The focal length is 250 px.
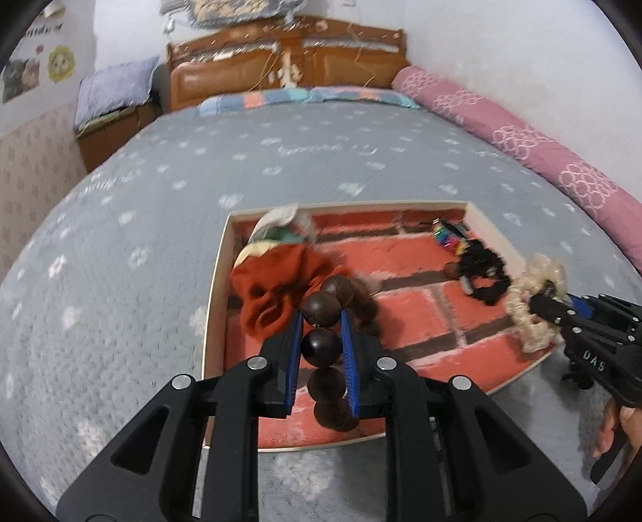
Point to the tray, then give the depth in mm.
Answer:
(218, 281), 202 mm

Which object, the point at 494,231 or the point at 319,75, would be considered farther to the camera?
the point at 319,75

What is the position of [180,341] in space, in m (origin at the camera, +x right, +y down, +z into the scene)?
(-0.124, 0.076, 0.185)

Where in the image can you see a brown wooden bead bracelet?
[324, 313]

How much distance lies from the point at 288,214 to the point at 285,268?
0.056 metres

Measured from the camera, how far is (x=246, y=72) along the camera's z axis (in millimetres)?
1253

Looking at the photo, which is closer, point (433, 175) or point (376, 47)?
point (433, 175)

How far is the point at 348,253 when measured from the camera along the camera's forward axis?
27.2 cm

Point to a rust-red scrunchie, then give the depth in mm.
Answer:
(277,281), 166 mm

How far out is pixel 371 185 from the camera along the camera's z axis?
1.318 feet

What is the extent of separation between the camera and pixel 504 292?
0.228m

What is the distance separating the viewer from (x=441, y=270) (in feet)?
0.835

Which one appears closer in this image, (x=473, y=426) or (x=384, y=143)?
(x=473, y=426)

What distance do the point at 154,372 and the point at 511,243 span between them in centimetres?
47.1

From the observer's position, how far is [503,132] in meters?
0.709

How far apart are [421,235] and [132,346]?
351 mm

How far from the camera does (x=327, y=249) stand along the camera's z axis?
0.277 meters

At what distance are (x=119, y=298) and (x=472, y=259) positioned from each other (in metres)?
0.393

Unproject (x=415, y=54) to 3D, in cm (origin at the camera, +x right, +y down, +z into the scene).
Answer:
(72.0, -153.5, 131.6)

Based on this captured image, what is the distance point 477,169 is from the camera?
515 millimetres
